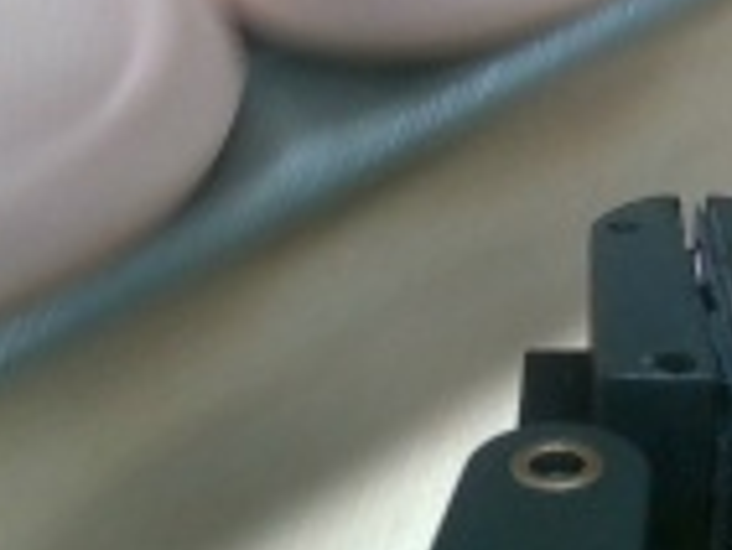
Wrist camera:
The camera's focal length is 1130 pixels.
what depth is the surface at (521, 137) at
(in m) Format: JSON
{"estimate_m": 0.20}
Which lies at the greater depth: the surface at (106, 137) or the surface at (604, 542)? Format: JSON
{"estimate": "surface at (106, 137)"}
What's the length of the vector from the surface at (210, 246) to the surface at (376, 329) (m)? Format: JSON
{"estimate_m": 0.03}
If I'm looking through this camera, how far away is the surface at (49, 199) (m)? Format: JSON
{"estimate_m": 0.16}
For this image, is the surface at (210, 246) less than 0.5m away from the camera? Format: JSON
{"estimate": true}
